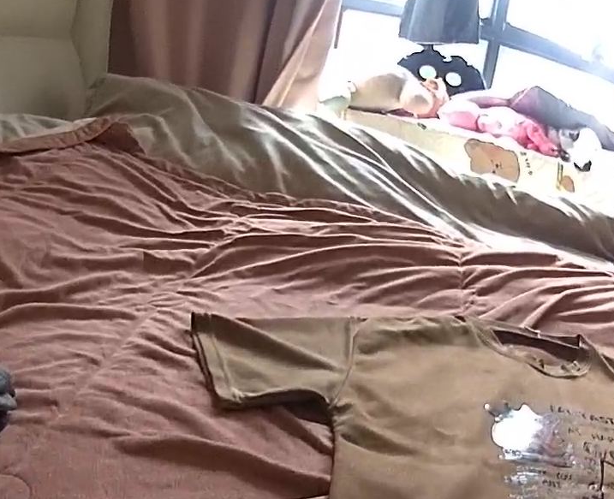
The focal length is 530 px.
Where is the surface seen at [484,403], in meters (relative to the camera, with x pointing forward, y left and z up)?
(0.505, -0.185, -0.152)

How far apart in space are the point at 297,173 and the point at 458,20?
4.133 ft

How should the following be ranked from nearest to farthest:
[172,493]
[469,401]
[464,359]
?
1. [172,493]
2. [469,401]
3. [464,359]

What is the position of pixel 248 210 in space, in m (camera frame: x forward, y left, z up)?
(0.966, 0.105, 0.073)

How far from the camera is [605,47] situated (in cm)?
201.0

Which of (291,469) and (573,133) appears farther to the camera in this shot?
(573,133)

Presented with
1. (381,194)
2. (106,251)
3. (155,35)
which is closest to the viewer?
(106,251)

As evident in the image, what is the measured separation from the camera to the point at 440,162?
4.326ft

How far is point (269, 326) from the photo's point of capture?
1.999ft

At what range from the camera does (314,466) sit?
38.1 centimetres

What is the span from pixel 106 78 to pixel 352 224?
80.3 centimetres

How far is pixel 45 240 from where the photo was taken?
64.9 centimetres

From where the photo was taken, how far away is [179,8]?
143.2 cm

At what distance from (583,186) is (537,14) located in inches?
37.98

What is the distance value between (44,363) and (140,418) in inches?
5.41

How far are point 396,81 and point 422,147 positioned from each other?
0.245 m

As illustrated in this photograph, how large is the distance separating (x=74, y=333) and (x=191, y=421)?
0.670 feet

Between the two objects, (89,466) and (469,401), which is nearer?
(89,466)

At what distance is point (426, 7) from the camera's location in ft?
6.201

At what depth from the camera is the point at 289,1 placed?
4.702ft

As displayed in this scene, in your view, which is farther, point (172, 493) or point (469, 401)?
point (469, 401)

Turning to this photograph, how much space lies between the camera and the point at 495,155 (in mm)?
1708

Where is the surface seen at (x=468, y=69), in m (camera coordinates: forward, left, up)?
(2.172, -0.693, 0.829)
